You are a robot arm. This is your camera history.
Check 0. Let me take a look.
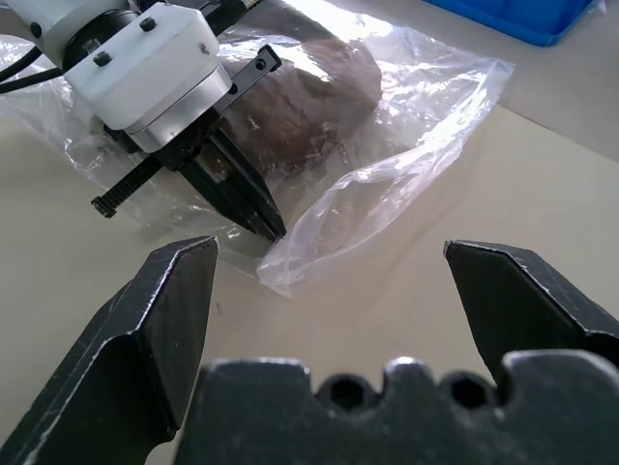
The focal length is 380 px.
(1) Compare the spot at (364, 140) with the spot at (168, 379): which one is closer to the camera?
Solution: the spot at (168, 379)
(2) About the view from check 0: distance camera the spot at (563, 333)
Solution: 0.061m
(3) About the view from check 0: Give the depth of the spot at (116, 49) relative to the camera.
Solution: 0.138m
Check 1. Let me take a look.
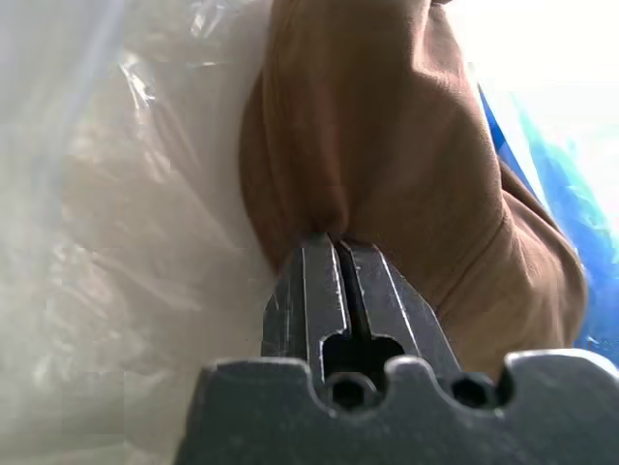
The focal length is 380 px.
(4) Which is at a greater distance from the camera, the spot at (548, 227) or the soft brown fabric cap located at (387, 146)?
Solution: the spot at (548, 227)
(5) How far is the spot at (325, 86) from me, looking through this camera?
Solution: 0.094m
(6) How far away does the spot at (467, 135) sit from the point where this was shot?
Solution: 0.099m
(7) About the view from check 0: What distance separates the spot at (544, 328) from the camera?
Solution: 0.065m
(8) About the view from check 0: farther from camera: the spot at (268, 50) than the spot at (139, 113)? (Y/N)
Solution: Y
